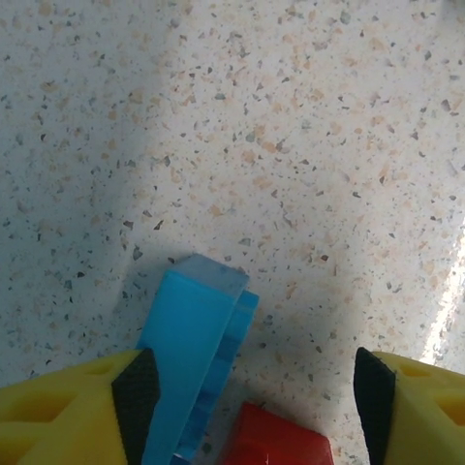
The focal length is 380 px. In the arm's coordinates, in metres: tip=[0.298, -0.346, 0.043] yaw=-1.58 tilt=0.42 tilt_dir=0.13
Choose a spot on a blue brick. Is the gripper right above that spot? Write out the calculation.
Blue brick: at (194, 350)
Going straight down, the gripper lands at: (261, 331)
Gap right in the image ≈ -0.014 m
Gap up in the image ≈ 0.005 m (measured in the arm's xy plane; from this camera angle, the point appears below the landing spot)
Image right, in the arm's axes = (cos(yaw), sin(yaw)) = (cos(-1.58), sin(-1.58)) = (-0.009, -1.000)
Image up, in the arm's axes = (-sin(yaw), cos(yaw)) = (1.000, -0.009)
Move = gap right × image right + gap up × image up = -0.014 × (-0.009, -1.000) + 0.005 × (1.000, -0.009) = (0.005, 0.014) m
Target = tip + move = (0.298, -0.346) + (0.005, 0.014) = (0.303, -0.332) m
Distance to move = √(0.005² + 0.014²) = 0.015 m
Lined up (within 0.02 m)? 0.015 < 0.02, so yes
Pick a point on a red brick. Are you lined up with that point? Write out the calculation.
Red brick: at (274, 441)
Going straight down, the gripper lands at: (261, 331)
Gap right in the image ≈ 0.005 m
Gap up in the image ≈ -0.031 m
Image right, in the arm's axes = (cos(yaw), sin(yaw)) = (cos(-1.58), sin(-1.58)) = (-0.009, -1.000)
Image up, in the arm's axes = (-sin(yaw), cos(yaw)) = (1.000, -0.009)
Move = gap right × image right + gap up × image up = 0.005 × (-0.009, -1.000) + (-0.031) × (1.000, -0.009) = (-0.031, -0.005) m
Target = tip + move = (0.298, -0.346) + (-0.031, -0.005) = (0.267, -0.351) m
Distance to move = √((-0.031)² + (-0.005)²) = 0.031 m
Lined up (within 0.02 m)? 0.031 ≥ 0.02, so no
